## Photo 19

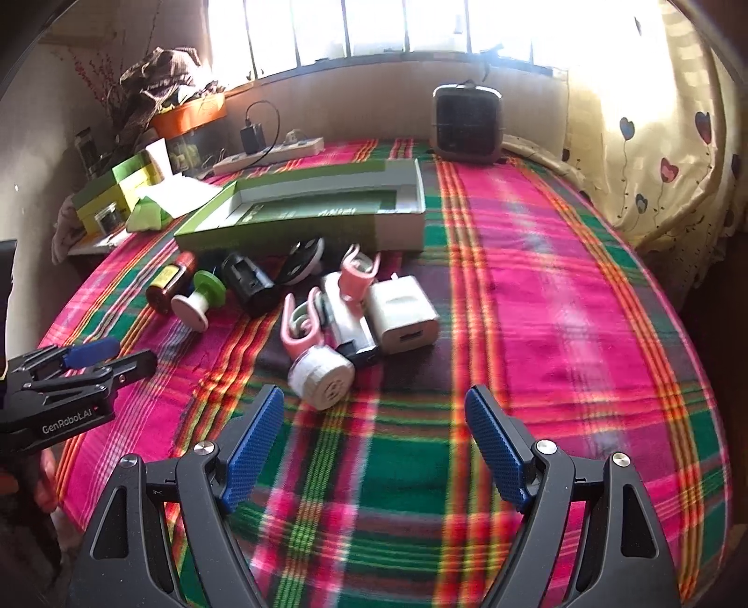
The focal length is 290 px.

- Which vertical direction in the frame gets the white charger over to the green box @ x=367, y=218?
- Up
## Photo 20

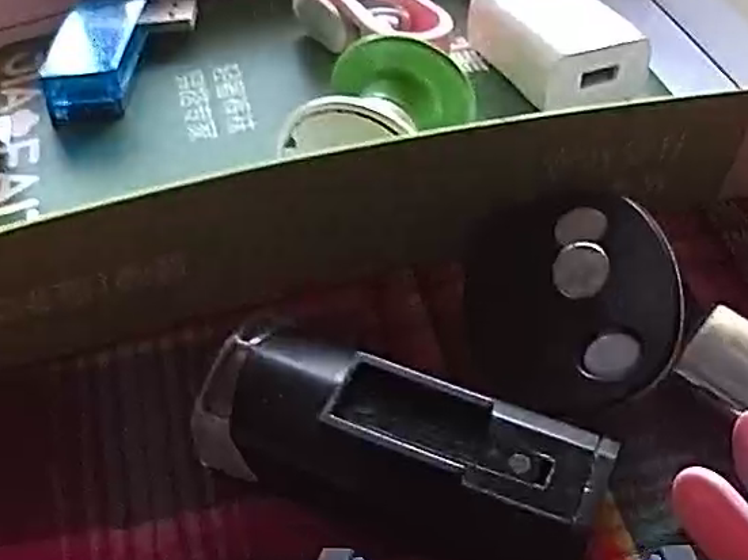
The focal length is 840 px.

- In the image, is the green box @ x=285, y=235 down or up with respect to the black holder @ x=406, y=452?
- Up
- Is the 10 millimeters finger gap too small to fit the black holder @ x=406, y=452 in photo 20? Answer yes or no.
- Yes
